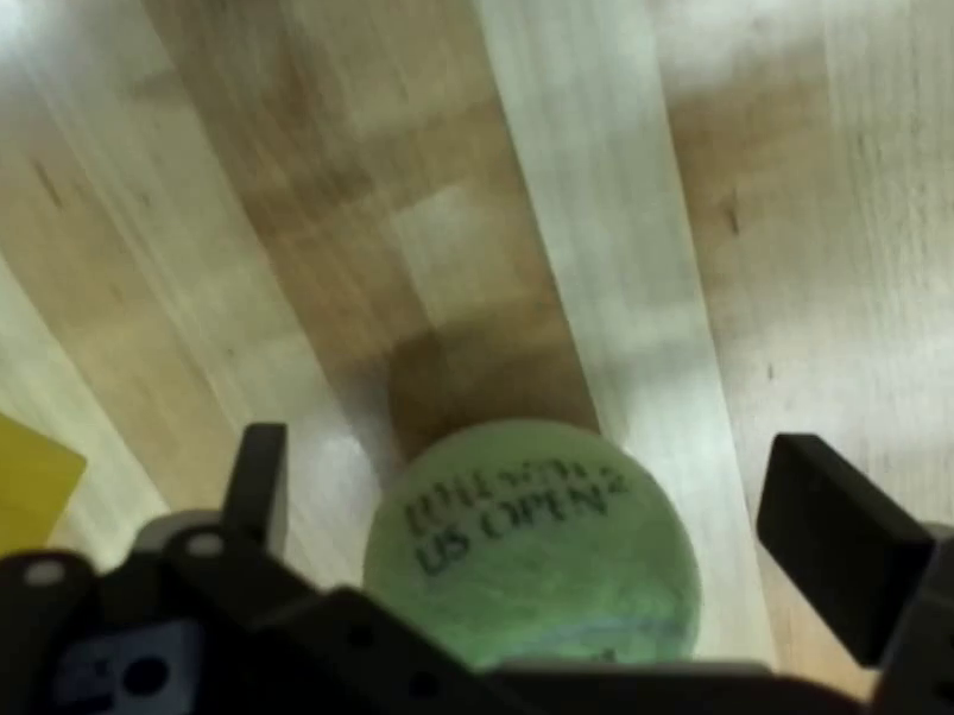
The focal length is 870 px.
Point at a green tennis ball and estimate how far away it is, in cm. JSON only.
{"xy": [531, 565], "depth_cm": 14.7}
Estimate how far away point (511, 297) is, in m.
0.180
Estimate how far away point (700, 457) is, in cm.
19.8
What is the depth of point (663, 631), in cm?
14.9
